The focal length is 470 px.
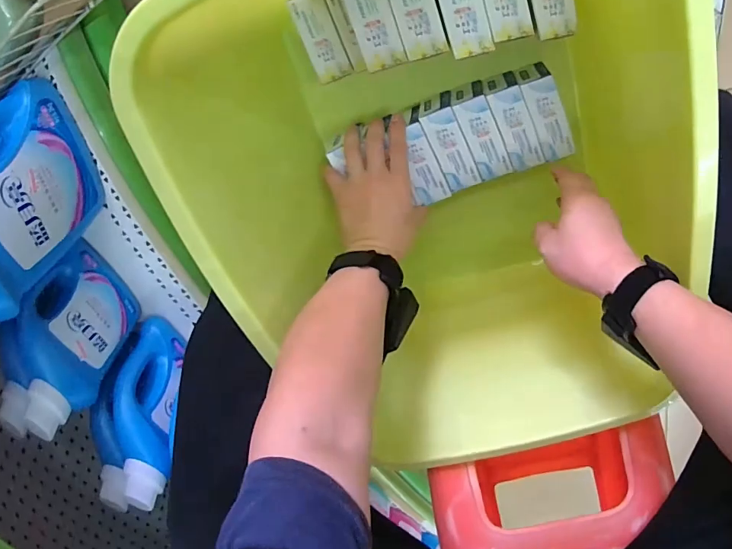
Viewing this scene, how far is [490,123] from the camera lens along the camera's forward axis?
1.487 feet

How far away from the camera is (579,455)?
2.208 ft

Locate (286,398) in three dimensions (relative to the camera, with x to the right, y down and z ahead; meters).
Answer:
(-0.054, 0.077, 0.292)

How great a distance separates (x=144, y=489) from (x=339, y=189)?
416mm

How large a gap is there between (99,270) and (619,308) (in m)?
0.561

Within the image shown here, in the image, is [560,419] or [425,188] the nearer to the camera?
[560,419]

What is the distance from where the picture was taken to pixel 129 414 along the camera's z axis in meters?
0.490

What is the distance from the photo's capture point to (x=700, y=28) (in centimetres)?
18.7

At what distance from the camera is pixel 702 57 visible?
198 mm

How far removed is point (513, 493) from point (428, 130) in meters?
1.262

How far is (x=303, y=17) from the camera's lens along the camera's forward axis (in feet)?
1.348

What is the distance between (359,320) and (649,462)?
0.362 metres

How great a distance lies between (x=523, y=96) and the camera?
431 millimetres

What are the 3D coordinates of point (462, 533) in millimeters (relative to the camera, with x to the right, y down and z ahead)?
(87, 282, 447)

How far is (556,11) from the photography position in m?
0.322

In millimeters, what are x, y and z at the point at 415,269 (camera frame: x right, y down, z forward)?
(72, -8, 674)

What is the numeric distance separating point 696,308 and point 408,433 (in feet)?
1.138

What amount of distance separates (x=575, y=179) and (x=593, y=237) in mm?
75

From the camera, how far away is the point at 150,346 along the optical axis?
0.538 m
